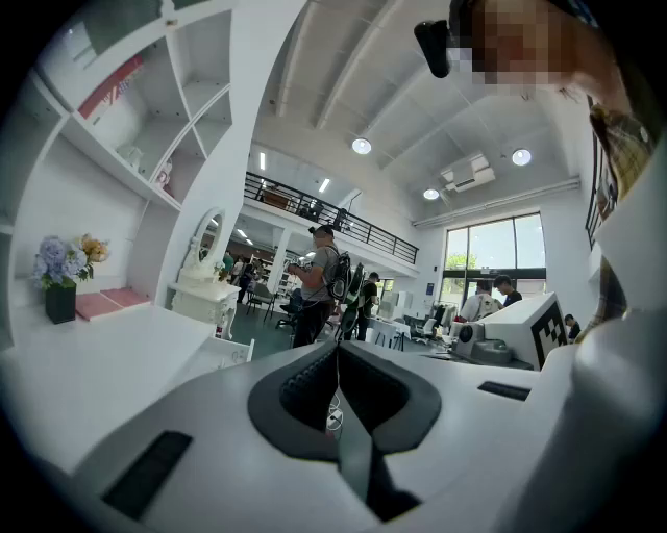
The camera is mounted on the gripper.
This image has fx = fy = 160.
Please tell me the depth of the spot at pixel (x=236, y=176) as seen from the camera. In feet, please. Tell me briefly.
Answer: 5.2 ft or so.
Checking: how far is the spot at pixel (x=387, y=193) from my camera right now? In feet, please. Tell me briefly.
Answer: The depth is 17.9 ft.
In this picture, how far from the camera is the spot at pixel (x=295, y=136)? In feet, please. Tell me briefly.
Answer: Approximately 13.7 ft.
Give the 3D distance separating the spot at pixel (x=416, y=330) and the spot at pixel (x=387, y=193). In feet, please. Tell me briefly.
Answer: Roughly 16.4 ft.
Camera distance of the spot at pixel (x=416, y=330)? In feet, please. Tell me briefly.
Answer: Estimated at 15.2 ft.
